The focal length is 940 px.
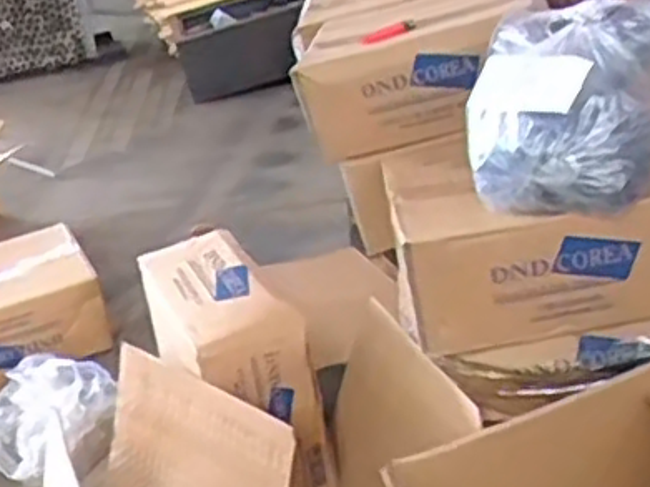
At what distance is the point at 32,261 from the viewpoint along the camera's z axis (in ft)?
5.74

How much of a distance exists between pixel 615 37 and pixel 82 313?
1.02 metres

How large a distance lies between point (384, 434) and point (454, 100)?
1.474 feet

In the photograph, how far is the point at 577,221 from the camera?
3.079 feet

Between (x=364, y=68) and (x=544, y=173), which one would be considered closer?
(x=544, y=173)

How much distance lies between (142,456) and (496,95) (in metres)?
0.62

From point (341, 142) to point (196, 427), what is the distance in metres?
0.46

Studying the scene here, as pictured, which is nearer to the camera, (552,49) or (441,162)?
(552,49)

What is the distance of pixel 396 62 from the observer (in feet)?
4.05

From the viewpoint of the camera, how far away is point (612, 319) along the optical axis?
999 mm

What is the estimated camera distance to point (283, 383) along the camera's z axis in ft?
3.66

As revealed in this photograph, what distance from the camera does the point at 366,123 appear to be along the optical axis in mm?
1293

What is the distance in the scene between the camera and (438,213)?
40.47 inches

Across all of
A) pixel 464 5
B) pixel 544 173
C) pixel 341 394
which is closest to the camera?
pixel 544 173

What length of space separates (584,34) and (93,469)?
87.6 centimetres

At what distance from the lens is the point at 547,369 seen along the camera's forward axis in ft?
3.33

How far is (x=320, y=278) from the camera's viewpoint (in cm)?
144.4

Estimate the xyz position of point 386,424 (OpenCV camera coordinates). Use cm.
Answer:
(8.1, 23.8, 123.4)

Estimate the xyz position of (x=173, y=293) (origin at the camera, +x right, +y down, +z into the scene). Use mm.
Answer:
(-202, 66, 1244)

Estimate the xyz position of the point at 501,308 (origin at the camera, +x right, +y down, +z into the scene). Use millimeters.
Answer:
(187, 69, 996)

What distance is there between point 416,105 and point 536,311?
373mm

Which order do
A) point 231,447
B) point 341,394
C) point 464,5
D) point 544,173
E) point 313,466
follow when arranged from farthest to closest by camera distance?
point 464,5 → point 341,394 → point 313,466 → point 231,447 → point 544,173
